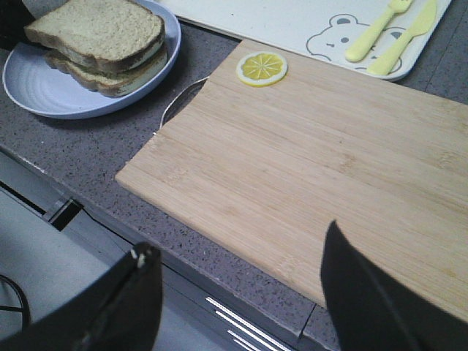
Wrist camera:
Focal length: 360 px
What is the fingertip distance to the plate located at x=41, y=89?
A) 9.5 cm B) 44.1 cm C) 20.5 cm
B) 44.1 cm

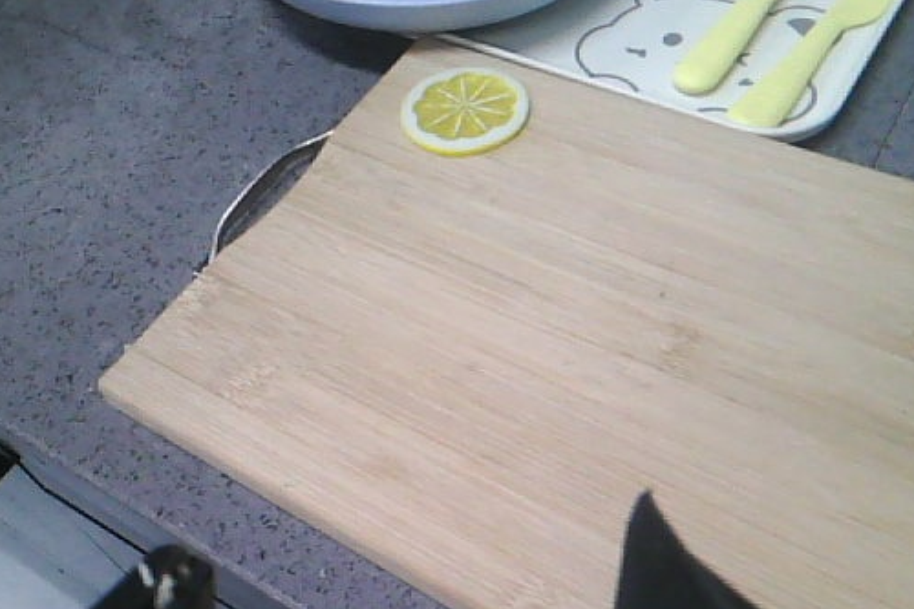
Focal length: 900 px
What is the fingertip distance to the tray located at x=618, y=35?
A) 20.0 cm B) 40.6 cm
B) 40.6 cm

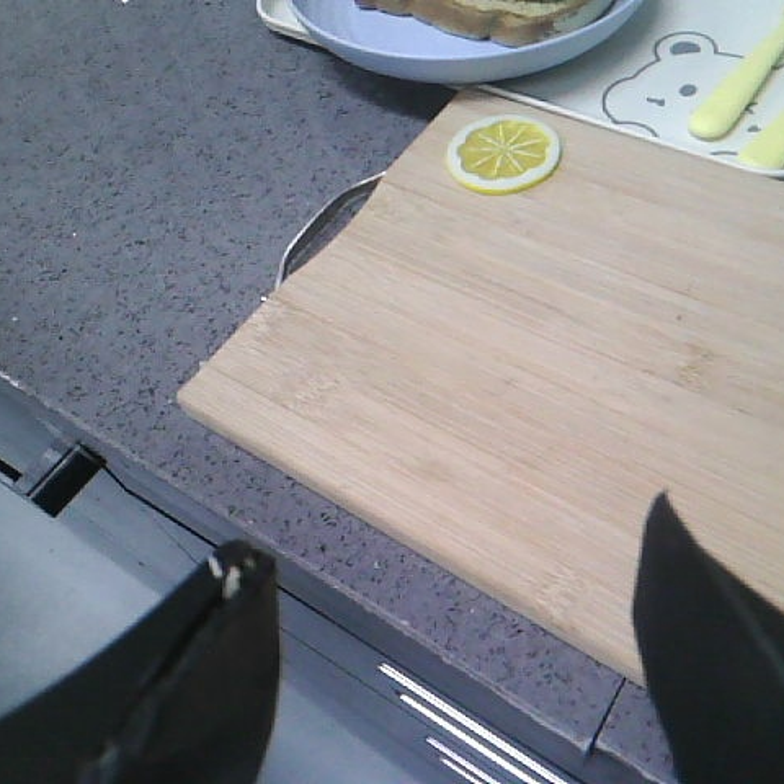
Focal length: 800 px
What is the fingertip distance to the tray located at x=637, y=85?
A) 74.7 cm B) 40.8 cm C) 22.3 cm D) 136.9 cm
B) 40.8 cm

